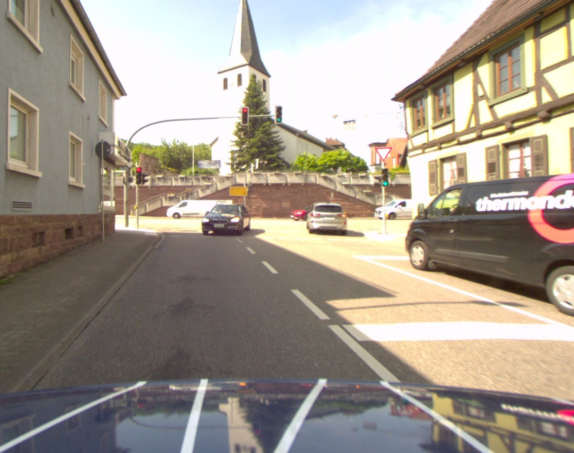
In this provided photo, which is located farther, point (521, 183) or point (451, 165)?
point (451, 165)

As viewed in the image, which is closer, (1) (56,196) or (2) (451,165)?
(1) (56,196)

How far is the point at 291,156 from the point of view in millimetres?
56054

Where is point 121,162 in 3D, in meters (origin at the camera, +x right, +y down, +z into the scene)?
(-6.63, -2.53, 12.66)

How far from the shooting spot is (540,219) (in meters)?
6.22

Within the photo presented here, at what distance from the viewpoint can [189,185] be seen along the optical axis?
40.9 metres

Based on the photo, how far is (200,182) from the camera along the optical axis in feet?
136

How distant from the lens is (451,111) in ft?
47.5

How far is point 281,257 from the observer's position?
415 inches

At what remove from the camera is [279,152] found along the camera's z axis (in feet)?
158

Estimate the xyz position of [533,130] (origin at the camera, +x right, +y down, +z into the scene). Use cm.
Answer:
(643, -268, 1133)

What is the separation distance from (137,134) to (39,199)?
41.2 feet

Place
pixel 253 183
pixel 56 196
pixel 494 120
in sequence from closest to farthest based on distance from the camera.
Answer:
pixel 56 196
pixel 494 120
pixel 253 183

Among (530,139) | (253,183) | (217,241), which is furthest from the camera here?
(253,183)

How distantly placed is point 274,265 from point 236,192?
31.2m

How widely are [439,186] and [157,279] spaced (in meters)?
12.0

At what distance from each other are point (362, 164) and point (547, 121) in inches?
1858

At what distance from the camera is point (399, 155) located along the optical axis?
71.1 metres

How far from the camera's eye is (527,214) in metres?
6.35

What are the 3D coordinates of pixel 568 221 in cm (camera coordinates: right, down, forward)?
(362, -10, 577)

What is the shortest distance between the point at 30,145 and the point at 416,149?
1489 cm

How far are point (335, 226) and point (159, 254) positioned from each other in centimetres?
937

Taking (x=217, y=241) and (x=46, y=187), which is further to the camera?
(x=217, y=241)
